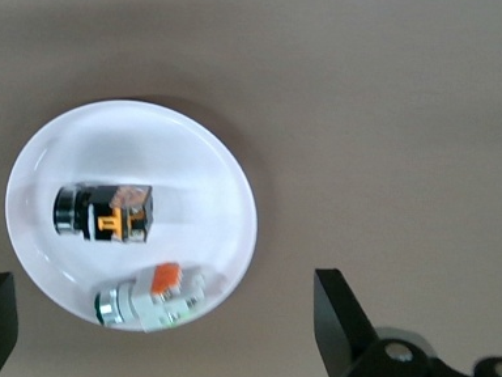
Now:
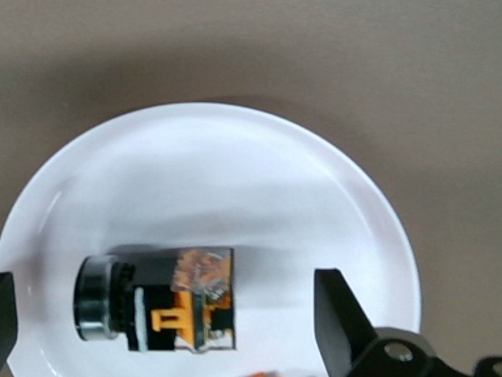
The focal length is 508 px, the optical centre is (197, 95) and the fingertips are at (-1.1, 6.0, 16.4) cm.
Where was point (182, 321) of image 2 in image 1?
[115, 225]
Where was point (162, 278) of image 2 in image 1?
[105, 200]
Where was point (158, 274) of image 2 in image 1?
[103, 197]
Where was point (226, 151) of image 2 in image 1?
[150, 129]
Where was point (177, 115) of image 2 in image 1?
[121, 106]
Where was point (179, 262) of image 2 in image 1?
[117, 192]
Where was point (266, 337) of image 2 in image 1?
[170, 240]
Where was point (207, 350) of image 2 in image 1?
[129, 242]
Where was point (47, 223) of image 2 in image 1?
[39, 165]
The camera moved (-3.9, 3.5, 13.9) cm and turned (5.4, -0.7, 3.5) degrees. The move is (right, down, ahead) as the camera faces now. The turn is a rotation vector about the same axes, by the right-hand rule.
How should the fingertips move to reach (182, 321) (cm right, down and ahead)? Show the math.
In image 1: (115, 225)
Lens distortion: small
Without the rotation = (115, 225) rotated by (-5.4, 0.7, -3.5) degrees = (129, 282)
Parallax in x = 129 - 182 = -53 px
Pixels from centre = 129 - 197 = -68 px
Depth = (focal length · move right - pixels from centre · move ahead) / parallax = (508 · (-3.9) - (-68) · 13.9) / (-53) = (-1981.2 - (-945.2)) / (-53) = -1036 / (-53) = 19.5 cm
Right of the camera = (x - centre x) · depth / focal length = (182 - 197) · 19.5 / 508 = -0.6 cm
Down from the camera = (y - centre y) · depth / focal length = (321 - 95) · 19.5 / 508 = 8.7 cm
From the fingertips = (right, down, depth) - fingertips = (-0.6, 8.7, 19.5) - (-1.1, 6.0, 16.4) = (0.5, 2.7, 3.1) cm
Between the fingers? no
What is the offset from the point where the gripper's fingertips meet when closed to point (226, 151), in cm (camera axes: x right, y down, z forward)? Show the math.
In image 1: (150, 129)
Lens distortion: small
Without the rotation = (150, 129) rotated by (-5.4, 0.7, -3.5) degrees = (159, 180)
Parallax in x = 159 - 226 = -67 px
Pixels from centre = 159 - 197 = -38 px
Depth = (focal length · move right - pixels from centre · move ahead) / parallax = (508 · (-3.9) - (-38) · 13.9) / (-67) = (-1981.2 - (-528.2)) / (-67) = -1453 / (-67) = 21.7 cm
Right of the camera = (x - centre x) · depth / focal length = (226 - 197) · 21.7 / 508 = 1.2 cm
Down from the camera = (y - centre y) · depth / focal length = (151 - 95) · 21.7 / 508 = 2.4 cm
From the fingertips = (right, down, depth) - fingertips = (1.2, 2.4, 21.7) - (-1.1, 6.0, 16.4) = (2.3, -3.6, 5.3) cm
Between the fingers? no
